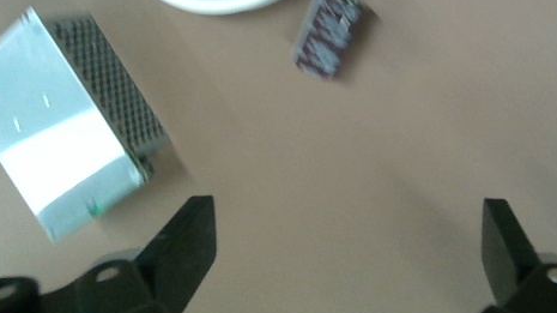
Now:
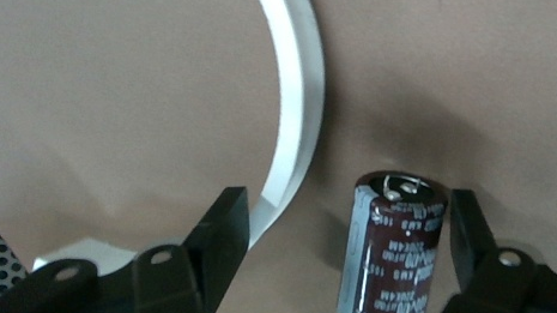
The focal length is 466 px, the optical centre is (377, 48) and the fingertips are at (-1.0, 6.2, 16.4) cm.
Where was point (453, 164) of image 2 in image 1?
out of view
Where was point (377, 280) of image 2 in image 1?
[311, 33]
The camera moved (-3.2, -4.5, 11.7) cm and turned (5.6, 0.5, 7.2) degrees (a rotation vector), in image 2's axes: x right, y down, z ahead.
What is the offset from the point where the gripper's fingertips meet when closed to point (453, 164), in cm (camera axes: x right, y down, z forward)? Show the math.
Match in image 1: out of view, so can't triangulate
Depth ≈ 16.1 cm
Right of the camera = (x − centre x) × depth / focal length = (453 − 377) × 16.1 / 466 = 2.6 cm
Down from the camera = (y − centre y) × depth / focal length = (164 − 48) × 16.1 / 466 = 4.0 cm
Offset = (right, down, depth) − fingertips = (2.6, 4.0, 16.1) − (-1.0, 6.2, 16.4) = (3.6, -2.2, -0.3) cm
Would closing now pinch that exact spot? no
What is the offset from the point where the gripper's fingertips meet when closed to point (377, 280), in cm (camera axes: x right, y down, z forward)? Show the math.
Match in image 1: (311, 33)
Lens distortion: small
With the camera's turn undone = (311, 33) rotated by (-5.6, -0.5, -7.2) degrees = (308, 87)
Shift in y = 87 − 280 = -193 px
Pixels from centre = 87 − 48 = 39 px
Depth = (focal length × move down − pixels from centre × move ahead) / shift = (466 × (-4.5) − 39 × 11.7) / (-193) = (-2097 − 456.3) / (-193) = -2553.3 / (-193) = 13.2 cm
Right of the camera = (x − centre x) × depth / focal length = (377 − 377) × 13.2 / 466 = 0.0 cm
Down from the camera = (y − centre y) × depth / focal length = (280 − 48) × 13.2 / 466 = 6.6 cm
Offset = (right, down, depth) − fingertips = (0.0, 6.6, 13.2) − (-1.0, 6.2, 16.4) = (1.0, 0.4, -3.2) cm
Would closing now pinch that exact spot? maybe
